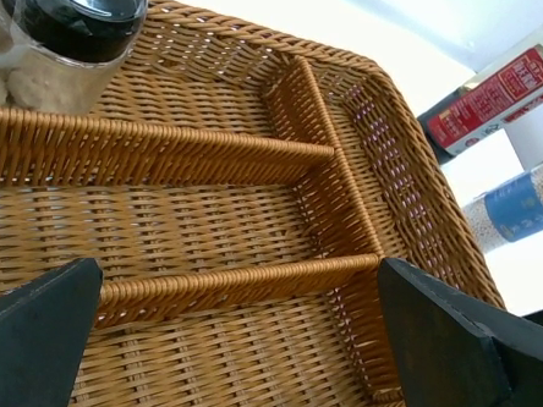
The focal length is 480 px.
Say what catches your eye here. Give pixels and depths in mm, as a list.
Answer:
- squat black-capped jar (65, 20): 183 mm

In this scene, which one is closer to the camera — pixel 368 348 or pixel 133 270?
pixel 133 270

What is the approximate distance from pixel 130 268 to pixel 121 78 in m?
0.138

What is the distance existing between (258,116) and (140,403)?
0.790ft

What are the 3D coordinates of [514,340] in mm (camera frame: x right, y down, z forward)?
(41, 23, 80)

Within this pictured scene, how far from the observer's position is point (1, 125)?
0.202 metres

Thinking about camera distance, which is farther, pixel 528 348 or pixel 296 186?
pixel 296 186

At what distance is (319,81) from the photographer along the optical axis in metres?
0.432

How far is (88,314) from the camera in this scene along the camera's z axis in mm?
140

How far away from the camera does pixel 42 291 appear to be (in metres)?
0.111

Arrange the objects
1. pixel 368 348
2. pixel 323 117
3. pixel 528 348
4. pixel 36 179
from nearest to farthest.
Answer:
pixel 528 348 < pixel 36 179 < pixel 368 348 < pixel 323 117

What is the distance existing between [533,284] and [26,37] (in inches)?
23.23

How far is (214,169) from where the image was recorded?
304 mm

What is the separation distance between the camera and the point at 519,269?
570 millimetres

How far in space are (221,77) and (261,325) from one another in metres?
0.193

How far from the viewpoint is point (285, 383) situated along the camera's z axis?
28.9cm

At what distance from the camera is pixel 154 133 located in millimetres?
248

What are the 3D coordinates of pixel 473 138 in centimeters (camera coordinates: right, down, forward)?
(21.8, -7.0, 52.3)
